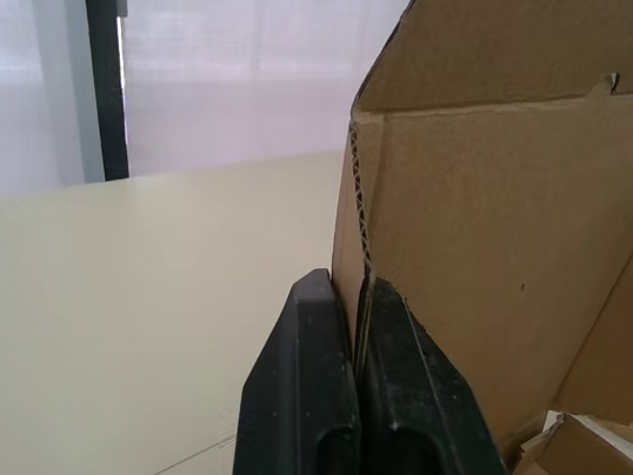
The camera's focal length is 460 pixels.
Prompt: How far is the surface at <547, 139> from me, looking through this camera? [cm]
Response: 11.3 cm

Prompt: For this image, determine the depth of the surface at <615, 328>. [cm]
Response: 23.2 cm

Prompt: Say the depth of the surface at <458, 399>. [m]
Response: 0.062 m

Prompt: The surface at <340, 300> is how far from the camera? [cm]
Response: 7.7 cm

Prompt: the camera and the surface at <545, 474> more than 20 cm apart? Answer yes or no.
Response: yes

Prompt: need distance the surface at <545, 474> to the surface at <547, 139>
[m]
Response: 0.221 m

